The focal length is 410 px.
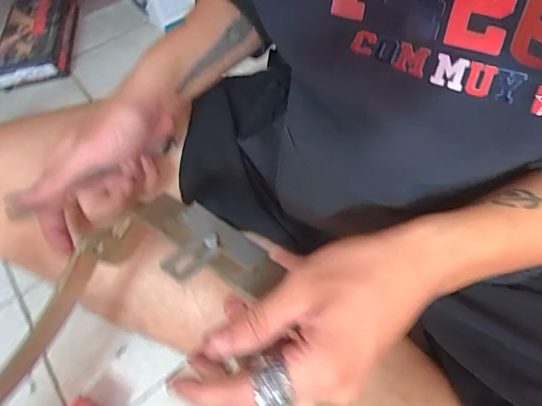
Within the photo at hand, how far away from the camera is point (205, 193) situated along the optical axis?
0.401 metres

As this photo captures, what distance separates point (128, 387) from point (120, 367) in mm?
24

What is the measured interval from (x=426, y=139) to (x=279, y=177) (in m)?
0.139

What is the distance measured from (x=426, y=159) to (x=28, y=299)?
1.594ft

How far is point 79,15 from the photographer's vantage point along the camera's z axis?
31.44 inches

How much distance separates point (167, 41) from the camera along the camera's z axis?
0.358m

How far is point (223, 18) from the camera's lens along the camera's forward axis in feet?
1.234

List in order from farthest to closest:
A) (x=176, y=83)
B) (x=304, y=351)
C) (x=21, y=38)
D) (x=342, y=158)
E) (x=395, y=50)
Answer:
(x=21, y=38), (x=176, y=83), (x=342, y=158), (x=395, y=50), (x=304, y=351)

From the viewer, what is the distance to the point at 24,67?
2.277ft

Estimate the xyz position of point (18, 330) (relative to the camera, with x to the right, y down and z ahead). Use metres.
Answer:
(-0.280, 0.141, 0.514)

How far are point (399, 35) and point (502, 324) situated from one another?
226mm

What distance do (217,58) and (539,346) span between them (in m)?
0.350

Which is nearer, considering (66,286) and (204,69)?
(66,286)

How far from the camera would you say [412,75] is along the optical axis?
26.6cm

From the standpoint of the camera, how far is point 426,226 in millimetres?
229

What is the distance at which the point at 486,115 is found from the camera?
250mm

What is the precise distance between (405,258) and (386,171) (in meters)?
0.066

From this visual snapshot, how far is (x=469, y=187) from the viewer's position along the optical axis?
276 millimetres

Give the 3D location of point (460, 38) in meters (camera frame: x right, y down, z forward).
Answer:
(0.126, -0.110, 0.256)

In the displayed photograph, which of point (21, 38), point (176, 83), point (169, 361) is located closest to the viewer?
point (176, 83)

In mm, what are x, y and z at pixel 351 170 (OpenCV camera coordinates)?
(61, -25, 302)

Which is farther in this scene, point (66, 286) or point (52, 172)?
point (52, 172)

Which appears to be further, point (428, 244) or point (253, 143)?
point (253, 143)
